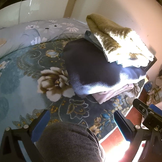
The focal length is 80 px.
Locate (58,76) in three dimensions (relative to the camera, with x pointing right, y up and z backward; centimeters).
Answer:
(-9.0, 1.7, -30.6)

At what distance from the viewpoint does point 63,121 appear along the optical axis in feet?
0.698

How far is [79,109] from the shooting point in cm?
25.1

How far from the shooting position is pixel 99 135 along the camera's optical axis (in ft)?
0.711

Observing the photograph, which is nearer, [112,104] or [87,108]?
[87,108]

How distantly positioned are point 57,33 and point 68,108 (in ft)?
1.718

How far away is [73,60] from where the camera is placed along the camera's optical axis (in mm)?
205

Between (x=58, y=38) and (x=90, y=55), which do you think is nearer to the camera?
(x=90, y=55)

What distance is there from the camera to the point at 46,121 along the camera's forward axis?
8.7 cm

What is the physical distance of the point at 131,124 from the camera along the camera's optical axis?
0.064 meters

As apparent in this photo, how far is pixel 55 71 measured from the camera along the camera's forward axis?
320mm

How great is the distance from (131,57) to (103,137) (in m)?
0.282

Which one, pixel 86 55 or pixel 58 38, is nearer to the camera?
pixel 86 55

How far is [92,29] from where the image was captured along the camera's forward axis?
7.11 inches

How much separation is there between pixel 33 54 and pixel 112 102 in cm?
47.5

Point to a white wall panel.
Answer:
(40,11)

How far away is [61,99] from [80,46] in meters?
0.188

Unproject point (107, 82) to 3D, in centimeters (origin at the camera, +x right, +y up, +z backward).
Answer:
(6.5, -0.3, -18.5)
